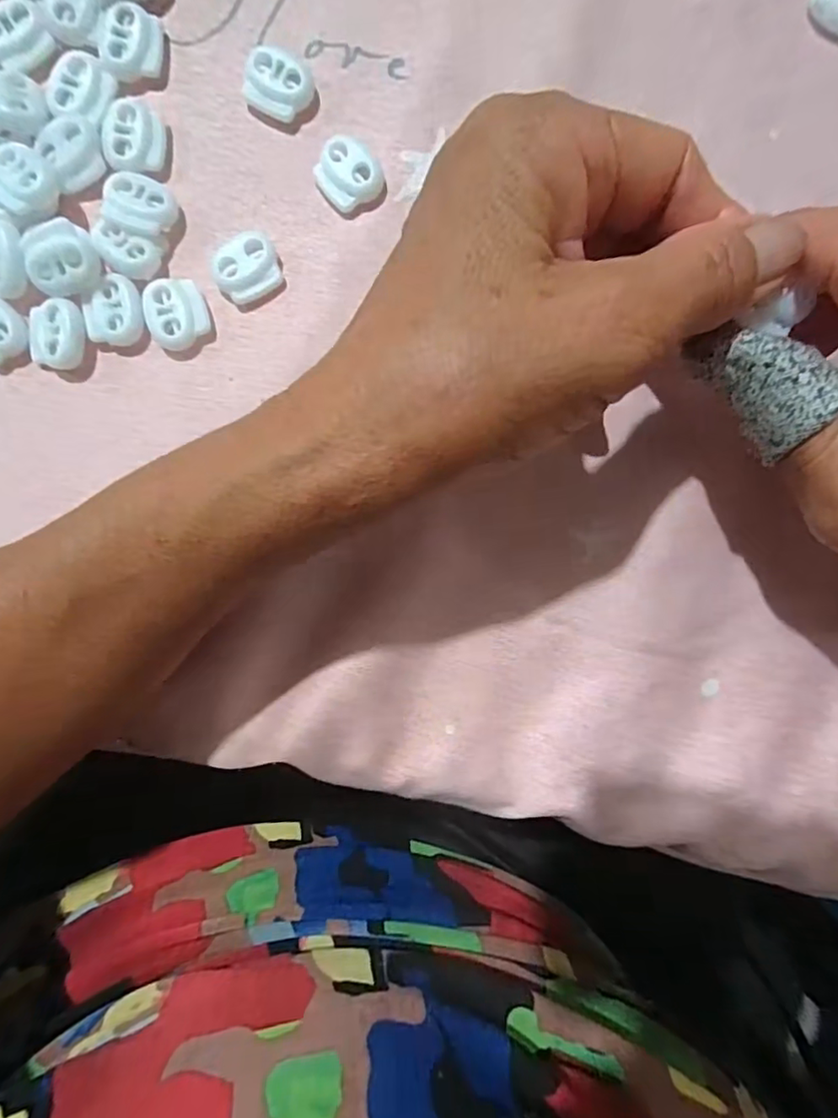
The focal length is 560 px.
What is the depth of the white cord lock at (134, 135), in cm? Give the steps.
Opposite edges: (134, 98), (134, 172)
True size ≈ 2.4 cm
Size in the image = 172 - 98 = 74 px
Distance = focal length × true size / size in the image = 560 × 2.4 / 74 = 18.2 cm
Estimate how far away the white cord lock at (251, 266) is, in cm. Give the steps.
Opposite edges: (231, 238), (263, 302)
True size ≈ 2.3 cm
Size in the image = √((263 - 231)² + (302 - 238)²) = 72 px
Distance = focal length × true size / size in the image = 560 × 2.3 / 72 = 17.9 cm
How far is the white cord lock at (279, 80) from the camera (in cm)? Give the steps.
Opposite edges: (280, 48), (280, 124)
True size ≈ 2.4 cm
Size in the image = 124 - 48 = 76 px
Distance = focal length × true size / size in the image = 560 × 2.4 / 76 = 17.7 cm
